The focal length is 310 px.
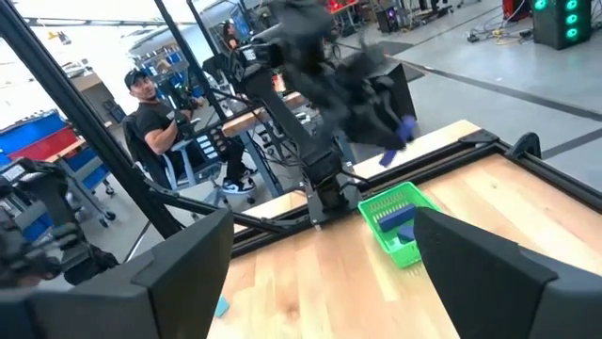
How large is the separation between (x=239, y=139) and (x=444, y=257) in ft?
6.423

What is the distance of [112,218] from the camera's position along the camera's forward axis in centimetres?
361.8

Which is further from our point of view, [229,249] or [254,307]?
[254,307]

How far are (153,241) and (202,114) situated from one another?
4.485ft

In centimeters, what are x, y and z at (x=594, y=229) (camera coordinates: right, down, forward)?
(41.1, 8.7, 41.9)

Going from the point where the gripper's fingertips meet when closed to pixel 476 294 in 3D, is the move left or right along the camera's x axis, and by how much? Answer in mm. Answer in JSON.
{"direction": "right", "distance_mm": 34}

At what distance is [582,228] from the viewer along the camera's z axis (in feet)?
1.400

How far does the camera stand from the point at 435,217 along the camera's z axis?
0.094m

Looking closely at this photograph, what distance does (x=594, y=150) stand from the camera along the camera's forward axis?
1.586m

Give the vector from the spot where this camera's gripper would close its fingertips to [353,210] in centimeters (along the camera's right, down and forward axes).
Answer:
(10.4, 7.5, 54.4)

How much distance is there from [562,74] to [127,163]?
3024mm

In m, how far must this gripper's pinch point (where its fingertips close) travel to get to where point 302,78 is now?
0.352

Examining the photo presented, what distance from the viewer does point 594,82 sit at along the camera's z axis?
2077 millimetres

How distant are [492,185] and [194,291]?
0.626 metres

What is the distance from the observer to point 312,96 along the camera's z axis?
42.1 centimetres

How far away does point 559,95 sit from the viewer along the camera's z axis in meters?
2.118

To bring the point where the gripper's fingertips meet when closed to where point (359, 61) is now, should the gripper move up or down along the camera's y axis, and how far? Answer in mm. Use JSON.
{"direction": "up", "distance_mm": 158}

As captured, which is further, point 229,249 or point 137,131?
point 137,131

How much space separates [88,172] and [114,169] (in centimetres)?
354.3

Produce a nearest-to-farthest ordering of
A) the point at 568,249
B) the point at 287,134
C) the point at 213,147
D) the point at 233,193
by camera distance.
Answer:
the point at 568,249, the point at 287,134, the point at 213,147, the point at 233,193

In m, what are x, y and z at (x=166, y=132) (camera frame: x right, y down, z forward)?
(-0.884, -0.229, 2.014)

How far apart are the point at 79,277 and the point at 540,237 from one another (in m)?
0.906

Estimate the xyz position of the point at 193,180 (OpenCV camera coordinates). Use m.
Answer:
(-0.796, 0.101, 2.268)

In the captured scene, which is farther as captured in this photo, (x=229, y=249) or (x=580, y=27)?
(x=580, y=27)

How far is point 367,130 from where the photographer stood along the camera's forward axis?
403 mm

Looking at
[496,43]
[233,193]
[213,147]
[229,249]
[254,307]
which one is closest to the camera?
[229,249]

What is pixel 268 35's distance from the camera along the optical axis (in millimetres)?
453
